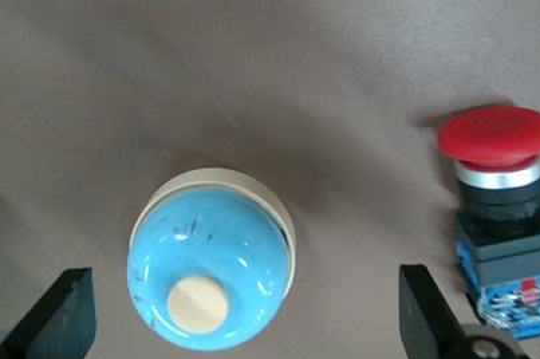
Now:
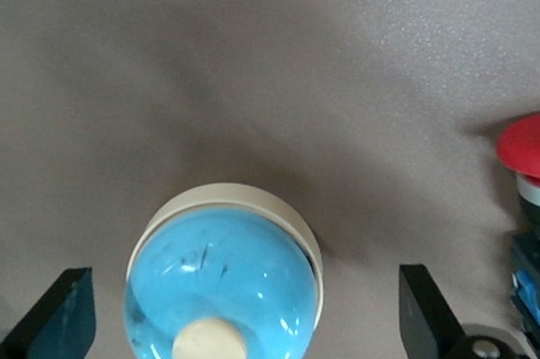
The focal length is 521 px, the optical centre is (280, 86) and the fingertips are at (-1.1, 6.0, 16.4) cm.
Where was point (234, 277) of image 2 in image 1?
[218, 244]
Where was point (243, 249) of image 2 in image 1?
[226, 222]
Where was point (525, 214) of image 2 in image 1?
[462, 193]
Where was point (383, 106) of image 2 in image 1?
[346, 102]
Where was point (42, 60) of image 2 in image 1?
[57, 63]
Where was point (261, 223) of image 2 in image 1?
[242, 201]
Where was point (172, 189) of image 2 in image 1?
[168, 172]
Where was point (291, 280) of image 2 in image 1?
[267, 249]
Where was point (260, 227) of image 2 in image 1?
[241, 204]
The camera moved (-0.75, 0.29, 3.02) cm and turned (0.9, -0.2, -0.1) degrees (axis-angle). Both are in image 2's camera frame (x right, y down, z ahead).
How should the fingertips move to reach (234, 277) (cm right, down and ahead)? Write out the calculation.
In image 1: (218, 244)
Lens distortion: small
Without the rotation = (218, 244) rotated by (-0.9, 0.2, 0.1) degrees = (219, 253)
Shift in y = 253 - 277 = -24 px
Pixels from centre = 253 - 86 = 167 px
Depth = (focal length * move down - pixels from centre * move ahead) / shift = (521 * 0.29 - 167 * 3.02) / (-24) = (151.09 - 504.34) / (-24) = -353.25 / (-24) = 14.7 cm
Right of the camera = (x - centre x) * depth / focal length = (234 - 280) * 14.7 / 521 = -1.3 cm
Down from the camera = (y - centre y) * depth / focal length = (277 - 86) * 14.7 / 521 = 5.4 cm
Offset = (right, down, depth) - fingertips = (-1.3, 5.4, 14.7) - (-1.1, 6.0, 16.4) = (-0.2, -0.6, -1.7) cm
Between the fingers? yes
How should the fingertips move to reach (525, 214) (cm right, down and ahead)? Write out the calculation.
In image 1: (462, 193)
Lens distortion: small
Without the rotation = (462, 193) rotated by (-0.9, 0.2, 0.1) degrees = (464, 202)
Shift in x = 464 - 525 = -61 px
Pixels from centre = 464 - 280 = 184 px
Depth = (focal length * move right - pixels from centre * move ahead) / shift = (521 * (-0.75) - 184 * 3.02) / (-61) = (-390.75 - 555.68) / (-61) = -946.43 / (-61) = 15.5 cm
Right of the camera = (x - centre x) * depth / focal length = (525 - 280) * 15.5 / 521 = 7.3 cm
Down from the camera = (y - centre y) * depth / focal length = (214 - 86) * 15.5 / 521 = 3.8 cm
Offset = (right, down, depth) - fingertips = (7.3, 3.8, 15.5) - (-1.1, 6.0, 16.4) = (8.4, -2.2, -0.9) cm
Between the fingers? no
